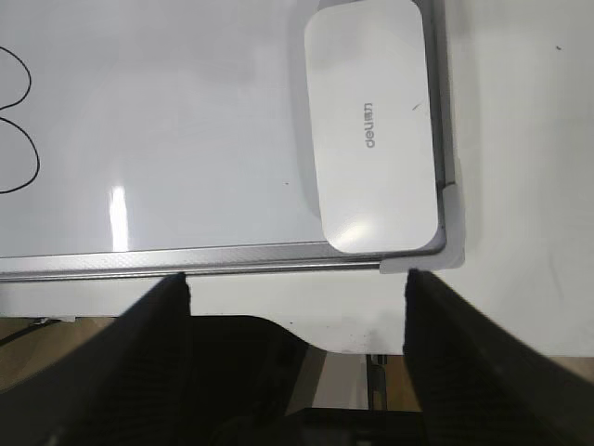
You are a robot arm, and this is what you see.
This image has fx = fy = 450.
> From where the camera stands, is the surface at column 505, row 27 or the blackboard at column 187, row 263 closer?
The surface at column 505, row 27, by the look of it.
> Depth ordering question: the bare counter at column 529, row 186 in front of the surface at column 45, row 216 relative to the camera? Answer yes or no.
Yes.
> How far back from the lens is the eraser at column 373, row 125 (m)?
It's 0.243 meters away.
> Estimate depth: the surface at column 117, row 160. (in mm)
Roughly 306 millimeters from the viewpoint.
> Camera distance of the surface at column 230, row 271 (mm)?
301 millimeters.
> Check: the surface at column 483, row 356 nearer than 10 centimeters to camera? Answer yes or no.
Yes.
